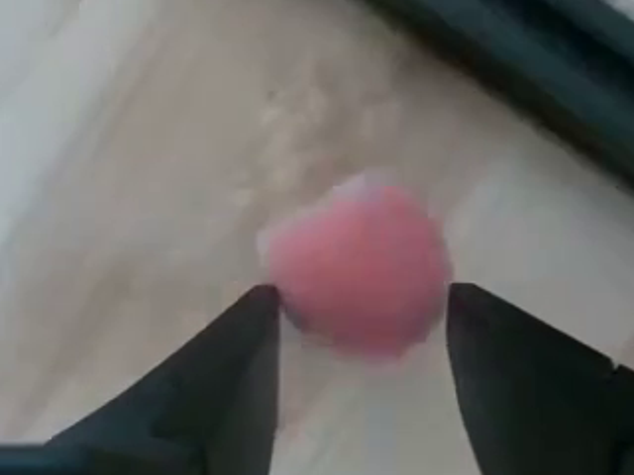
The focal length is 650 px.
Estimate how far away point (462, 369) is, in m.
0.096
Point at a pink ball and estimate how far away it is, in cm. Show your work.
Position in the image: (355, 252)
Edges: (294, 319), (437, 226)
Span in the image = sqrt((437 - 294)^2 + (319 - 226)^2) = 171 px
Actual span: about 3.4 cm
Distance = focal length * actual span / span in the image = 650 * 3.4 / 171 = 12.9 cm
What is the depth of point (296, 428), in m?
0.132
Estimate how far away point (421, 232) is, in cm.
12.8
